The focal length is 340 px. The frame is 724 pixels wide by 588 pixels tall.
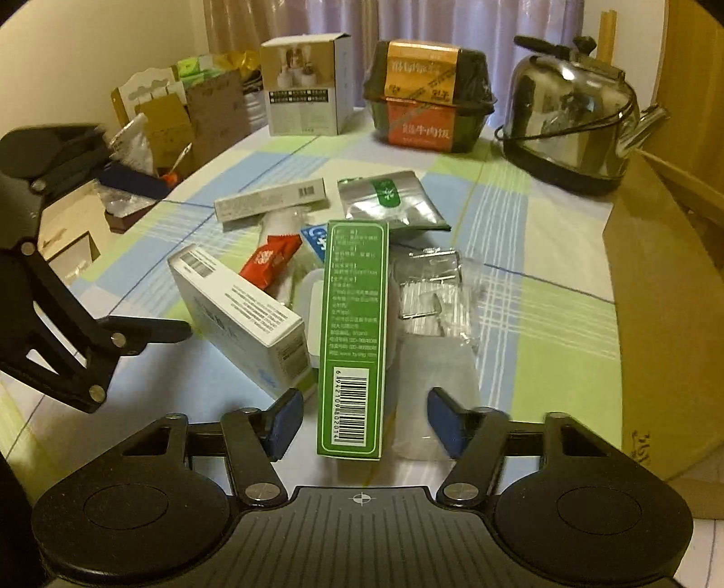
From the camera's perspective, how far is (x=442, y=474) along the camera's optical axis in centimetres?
18.2

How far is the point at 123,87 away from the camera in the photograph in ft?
2.88

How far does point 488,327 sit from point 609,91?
398 millimetres

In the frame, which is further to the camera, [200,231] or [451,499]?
[200,231]

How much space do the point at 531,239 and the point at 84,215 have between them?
4.981ft

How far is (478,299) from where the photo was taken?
27.9 cm

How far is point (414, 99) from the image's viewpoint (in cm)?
41.2

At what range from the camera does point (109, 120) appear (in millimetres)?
1060

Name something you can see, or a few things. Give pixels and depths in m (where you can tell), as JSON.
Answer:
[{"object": "small red sachet", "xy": [271, 262], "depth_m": 0.261}, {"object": "slim grey carton", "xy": [271, 203], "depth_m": 0.354}, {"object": "barcode", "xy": [350, 408], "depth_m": 0.151}, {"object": "green label", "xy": [389, 199], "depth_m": 0.273}, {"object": "table", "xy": [565, 316], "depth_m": 0.263}, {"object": "brown cardboard box", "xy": [655, 307]}]

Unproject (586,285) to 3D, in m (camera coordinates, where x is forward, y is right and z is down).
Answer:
(0.288, 0.228, -0.028)

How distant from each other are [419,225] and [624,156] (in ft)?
1.23

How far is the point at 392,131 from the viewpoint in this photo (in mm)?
478

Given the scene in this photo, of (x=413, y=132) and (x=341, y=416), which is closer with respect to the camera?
(x=341, y=416)

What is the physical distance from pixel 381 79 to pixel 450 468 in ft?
1.63

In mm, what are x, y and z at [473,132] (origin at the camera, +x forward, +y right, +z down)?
(453, 175, -281)

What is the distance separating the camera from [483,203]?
38.2 centimetres

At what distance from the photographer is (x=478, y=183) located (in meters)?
0.42

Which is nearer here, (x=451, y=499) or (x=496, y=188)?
(x=451, y=499)
